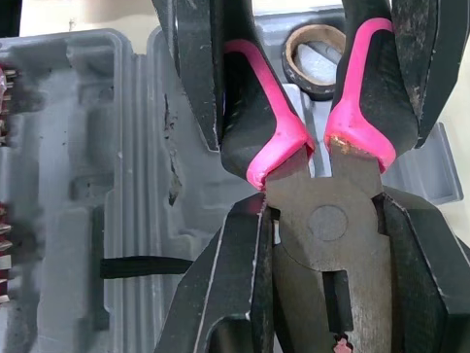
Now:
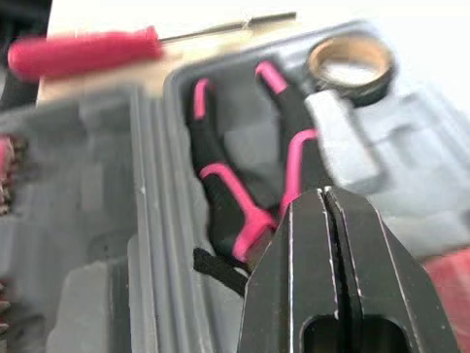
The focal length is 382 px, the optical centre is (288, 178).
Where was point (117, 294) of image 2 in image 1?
[94, 236]
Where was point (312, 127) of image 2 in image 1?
[270, 124]
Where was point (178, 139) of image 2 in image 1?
[154, 107]
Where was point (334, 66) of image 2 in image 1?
[307, 54]
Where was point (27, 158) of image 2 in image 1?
[18, 86]
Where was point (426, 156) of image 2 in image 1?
hidden
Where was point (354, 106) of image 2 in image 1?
[314, 103]
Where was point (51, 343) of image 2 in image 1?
[45, 264]
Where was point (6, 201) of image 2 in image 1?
[2, 133]
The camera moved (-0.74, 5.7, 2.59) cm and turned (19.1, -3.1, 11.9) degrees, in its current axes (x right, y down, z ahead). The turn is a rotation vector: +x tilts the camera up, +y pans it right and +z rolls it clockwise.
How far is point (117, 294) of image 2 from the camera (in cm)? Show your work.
In image 1: (94, 236)
Lens distortion: small
With the camera's turn undone = (94, 236) rotated by (-19.1, 3.1, -11.9) degrees = (127, 418)
Disparity in y = 418 - 294 = 124 px
Pixels from centre = 418 - 178 = 240 px
Depth = (focal length * move down - pixels from centre * move ahead) / disparity = (382 * 5.7 - 240 * 2.59) / 124 = (2177.4 - 621.6) / 124 = 1555.8 / 124 = 12.5 cm
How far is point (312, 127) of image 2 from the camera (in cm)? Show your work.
In image 1: (270, 124)
Lens distortion: small
With the camera's turn undone = (270, 124) rotated by (-19.1, 3.1, -11.9) degrees = (293, 254)
Disparity in y = 254 - 127 = 127 px
Pixels from centre = 254 - 178 = 76 px
Depth = (focal length * move down - pixels from centre * move ahead) / disparity = (382 * 5.7 - 76 * 2.59) / 127 = (2177.4 - 196.84) / 127 = 1980.56 / 127 = 15.6 cm
